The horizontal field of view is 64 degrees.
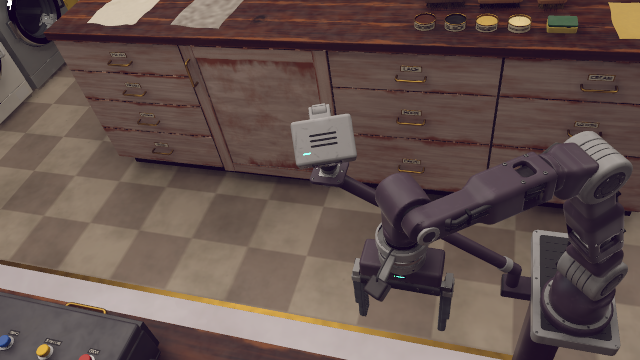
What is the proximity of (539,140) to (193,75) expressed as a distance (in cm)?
147.2

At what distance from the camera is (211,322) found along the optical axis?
221.4 centimetres

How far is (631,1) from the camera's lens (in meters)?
1.86

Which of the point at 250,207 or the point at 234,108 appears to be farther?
the point at 250,207

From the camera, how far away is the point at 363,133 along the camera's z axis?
2259mm

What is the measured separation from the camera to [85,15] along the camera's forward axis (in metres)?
2.37

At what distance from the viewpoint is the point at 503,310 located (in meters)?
2.08

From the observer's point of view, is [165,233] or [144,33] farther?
[165,233]

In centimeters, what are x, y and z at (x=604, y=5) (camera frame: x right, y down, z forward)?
(102.9, -63.1, 187.0)

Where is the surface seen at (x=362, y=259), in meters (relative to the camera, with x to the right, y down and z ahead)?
(0.058, 0.109, 0.710)

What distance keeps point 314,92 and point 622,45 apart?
1123 mm

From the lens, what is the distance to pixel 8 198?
293.3cm

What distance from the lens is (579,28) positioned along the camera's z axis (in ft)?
5.88

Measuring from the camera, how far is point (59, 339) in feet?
3.47

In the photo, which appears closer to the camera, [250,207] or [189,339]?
[189,339]

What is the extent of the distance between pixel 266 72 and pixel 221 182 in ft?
2.77

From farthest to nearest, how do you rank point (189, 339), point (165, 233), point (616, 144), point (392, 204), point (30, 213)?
point (30, 213)
point (165, 233)
point (616, 144)
point (189, 339)
point (392, 204)

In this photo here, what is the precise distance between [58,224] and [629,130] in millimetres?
2691

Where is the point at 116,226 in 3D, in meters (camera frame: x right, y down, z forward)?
(-1.053, 0.241, 2.673)

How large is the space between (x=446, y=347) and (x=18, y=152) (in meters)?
2.78

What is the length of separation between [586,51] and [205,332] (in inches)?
58.09

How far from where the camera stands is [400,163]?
2.33m

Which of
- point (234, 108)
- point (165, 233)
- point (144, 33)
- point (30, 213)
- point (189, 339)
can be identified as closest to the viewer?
point (189, 339)
